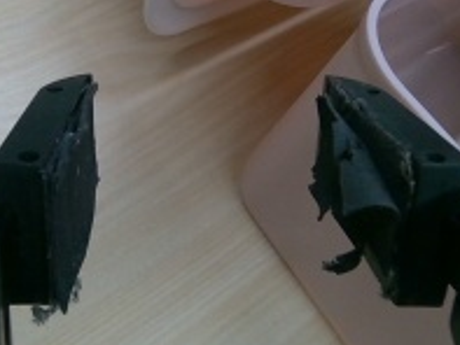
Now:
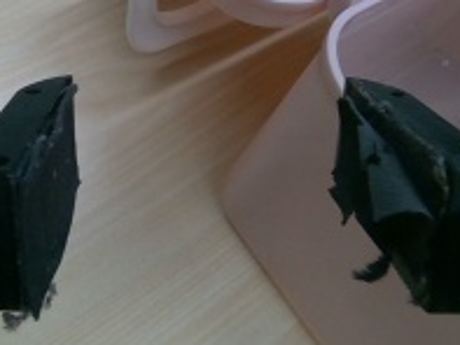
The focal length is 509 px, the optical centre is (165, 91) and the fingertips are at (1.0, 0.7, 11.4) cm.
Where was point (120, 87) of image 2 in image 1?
[135, 70]
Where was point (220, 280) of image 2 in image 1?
[238, 270]
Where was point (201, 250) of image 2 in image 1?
[219, 239]
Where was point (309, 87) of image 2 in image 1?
[345, 69]
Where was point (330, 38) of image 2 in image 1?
[369, 17]
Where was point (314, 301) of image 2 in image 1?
[335, 292]
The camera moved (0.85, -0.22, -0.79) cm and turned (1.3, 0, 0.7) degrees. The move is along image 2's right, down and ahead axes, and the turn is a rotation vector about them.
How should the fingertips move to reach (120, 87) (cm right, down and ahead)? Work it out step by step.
Match in image 1: (135, 70)
Lens distortion: small
With the camera's turn undone = (135, 70) rotated by (-1.3, 0, -0.7) degrees = (135, 82)
Disparity in x = 135 − 120 = 15 px
Pixels from centre = 135 − 165 = -30 px
Depth = (focal length × move right − pixels from centre × move ahead) / disparity = (509 × 0.85 − (-30) × (-0.79)) / 15 = (432.65 − 23.7) / 15 = 408.95 / 15 = 27.3 cm
Right of the camera = (x − centre x) × depth / focal length = (120 − 165) × 27.3 / 509 = -2.4 cm
Down from the camera = (y − centre y) × depth / focal length = (87 − 91) × 27.3 / 509 = -0.2 cm
Offset = (right, down, depth) − fingertips = (-2.4, -0.2, 27.3) − (1.0, 0.7, 11.4) = (-3.4, -0.9, 15.9) cm
Between the fingers? no
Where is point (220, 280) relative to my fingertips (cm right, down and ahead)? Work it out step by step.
Match in image 1: (238, 270)
Lens distortion: small
With the camera's turn undone = (238, 270) rotated by (-1.3, 0, -0.7) degrees = (241, 282)
Disparity in x = 241 − 220 = 21 px
Pixels from centre = 241 − 165 = 76 px
Depth = (focal length × move right − pixels from centre × move ahead) / disparity = (509 × 0.85 − 76 × (-0.79)) / 21 = (432.65 − (-60.04)) / 21 = 492.69 / 21 = 23.5 cm
Right of the camera = (x − centre x) × depth / focal length = (220 − 165) × 23.5 / 509 = 2.5 cm
Down from the camera = (y − centre y) × depth / focal length = (280 − 91) × 23.5 / 509 = 8.7 cm
Offset = (right, down, depth) − fingertips = (2.5, 8.7, 23.5) − (1.0, 0.7, 11.4) = (1.5, 8.0, 12.1) cm
Between the fingers? no
